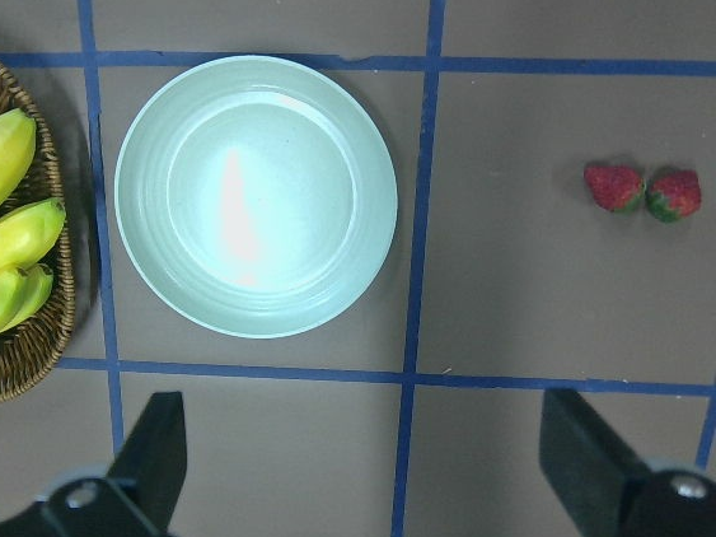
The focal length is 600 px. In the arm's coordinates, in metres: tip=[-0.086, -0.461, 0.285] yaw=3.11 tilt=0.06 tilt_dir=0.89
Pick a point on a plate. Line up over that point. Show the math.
Plate: pixel (256, 183)
Spot straight below the gripper: (358, 214)
Error right in the image ≈ -0.074 m
Error up in the image ≈ 0.022 m
Image right, in the arm's axes = (cos(yaw), sin(yaw)) = (cos(3.11), sin(3.11)) = (-1.000, 0.032)
Image up, in the arm's axes = (-sin(yaw), cos(yaw)) = (-0.032, -1.000)
Move = error right × image right + error up × image up = -0.074 × (-1.000, 0.032) + 0.022 × (-0.032, -1.000) = (0.073, -0.024) m
New position = tip + move = (-0.086, -0.461) + (0.073, -0.024) = (-0.013, -0.485) m
Distance to move = √(0.073² + (-0.024)²) = 0.077 m
Lined up to begin with (within 0.02 m)? 0.077 ≥ 0.02, so no
